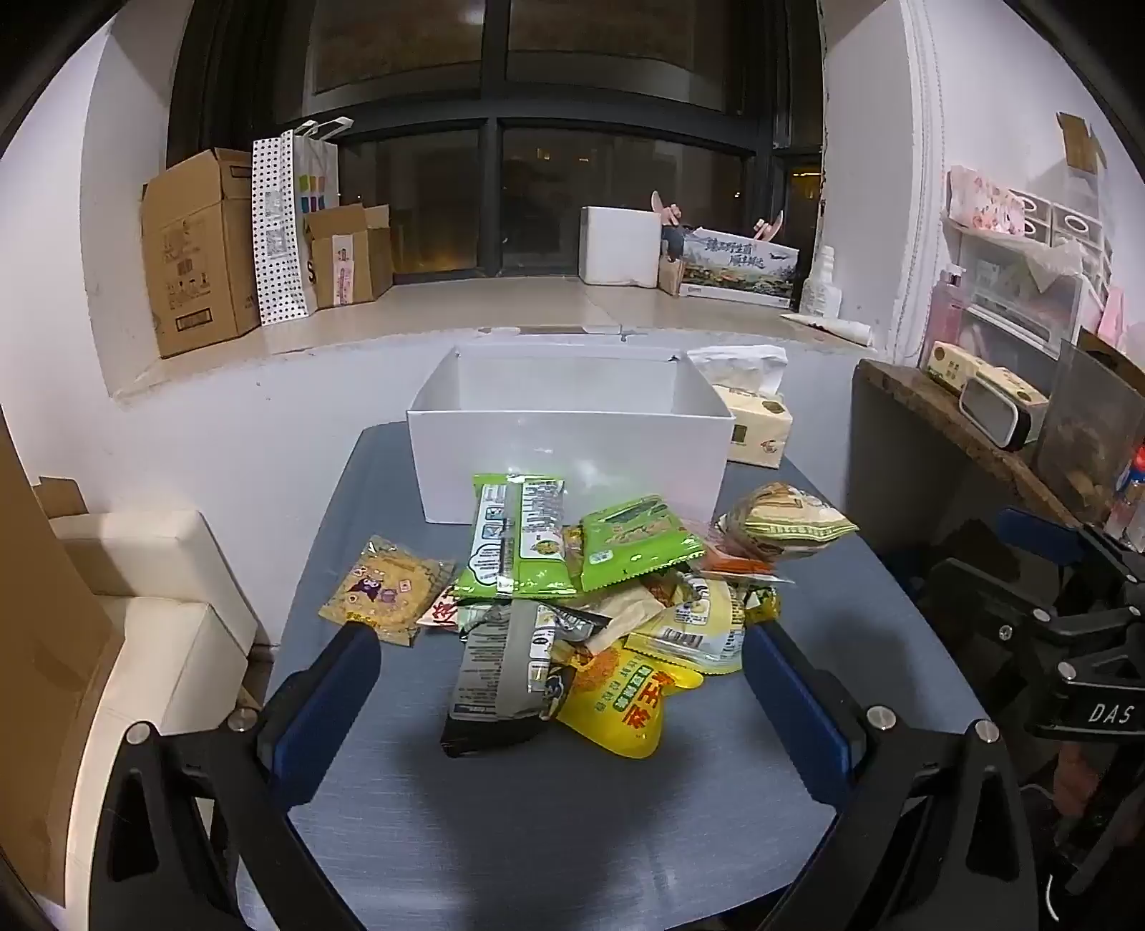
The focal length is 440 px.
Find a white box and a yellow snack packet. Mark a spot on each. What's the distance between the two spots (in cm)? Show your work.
White box: pixel (626, 422), depth ≈ 35.9 cm
Yellow snack packet: pixel (614, 706), depth ≈ 25.1 cm
Offset across the image ≈ 19.3 cm
Depth offset = 35.9 - 25.1 = 10.8 cm
Distance = √(offset across the image² + depth offset²) = √(19.3² + 10.8²) = 22.1 cm
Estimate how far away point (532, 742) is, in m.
0.246
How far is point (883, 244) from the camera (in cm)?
58.0
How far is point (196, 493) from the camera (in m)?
0.591
